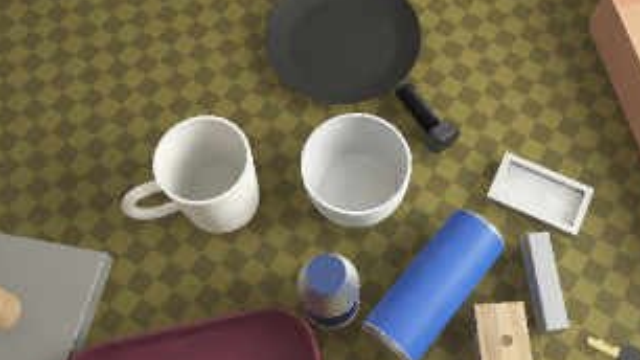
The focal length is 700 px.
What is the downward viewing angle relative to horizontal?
67 degrees.
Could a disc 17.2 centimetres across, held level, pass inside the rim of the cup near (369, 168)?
No.
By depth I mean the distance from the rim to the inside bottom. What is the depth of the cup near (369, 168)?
5.9 centimetres.
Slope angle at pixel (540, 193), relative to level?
0 degrees.
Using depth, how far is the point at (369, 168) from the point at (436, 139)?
6.8 centimetres.
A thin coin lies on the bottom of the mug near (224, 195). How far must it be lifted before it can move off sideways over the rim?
8.2 centimetres.
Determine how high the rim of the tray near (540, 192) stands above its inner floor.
0.8 centimetres.
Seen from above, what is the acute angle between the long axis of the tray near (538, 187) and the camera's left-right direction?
27 degrees.
